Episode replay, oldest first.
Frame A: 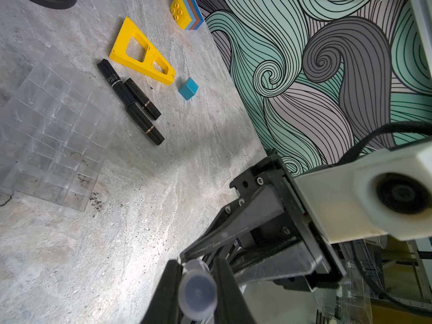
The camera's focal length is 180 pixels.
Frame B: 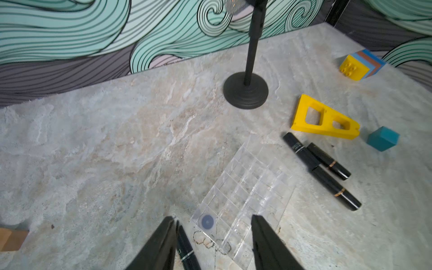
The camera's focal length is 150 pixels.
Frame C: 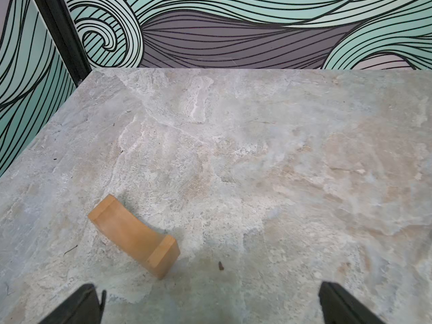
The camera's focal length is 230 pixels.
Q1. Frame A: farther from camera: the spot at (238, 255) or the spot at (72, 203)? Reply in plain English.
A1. Seen from the camera, of the spot at (238, 255) and the spot at (72, 203) the further one is the spot at (72, 203).

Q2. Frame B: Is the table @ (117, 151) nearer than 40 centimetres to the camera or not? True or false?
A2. true

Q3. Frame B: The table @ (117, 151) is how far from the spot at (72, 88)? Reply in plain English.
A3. The estimated distance from the table @ (117, 151) to the spot at (72, 88) is 26.4 centimetres.

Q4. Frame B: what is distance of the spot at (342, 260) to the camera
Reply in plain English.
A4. The distance between the camera and the spot at (342, 260) comes out to 22.2 centimetres.

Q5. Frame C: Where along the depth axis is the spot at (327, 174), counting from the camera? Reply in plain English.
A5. The distance between the lens and the spot at (327, 174) is 23.8 centimetres.

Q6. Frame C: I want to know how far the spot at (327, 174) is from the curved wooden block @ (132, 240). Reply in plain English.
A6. The distance separating the spot at (327, 174) and the curved wooden block @ (132, 240) is roughly 19.6 centimetres.

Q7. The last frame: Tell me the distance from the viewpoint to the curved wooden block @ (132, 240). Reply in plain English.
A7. The depth of the curved wooden block @ (132, 240) is 18.1 centimetres.

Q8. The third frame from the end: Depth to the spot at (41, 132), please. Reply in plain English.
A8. The distance from the camera to the spot at (41, 132) is 21.1 centimetres.

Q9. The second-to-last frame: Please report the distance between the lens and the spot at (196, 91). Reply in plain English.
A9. The spot at (196, 91) is at a depth of 38.8 centimetres.

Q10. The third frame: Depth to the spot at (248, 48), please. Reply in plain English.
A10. In camera coordinates, the spot at (248, 48) has a depth of 39.7 centimetres.

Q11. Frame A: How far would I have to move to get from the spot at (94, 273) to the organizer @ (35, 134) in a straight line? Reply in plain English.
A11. The segment joining the spot at (94, 273) and the organizer @ (35, 134) has a length of 18.4 centimetres.

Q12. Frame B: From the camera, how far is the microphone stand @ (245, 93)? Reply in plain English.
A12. The microphone stand @ (245, 93) appears at a camera distance of 35.8 centimetres.

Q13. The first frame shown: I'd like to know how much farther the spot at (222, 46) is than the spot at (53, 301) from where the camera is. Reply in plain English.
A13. The front-to-back separation from the spot at (53, 301) back to the spot at (222, 46) is 46.9 centimetres.

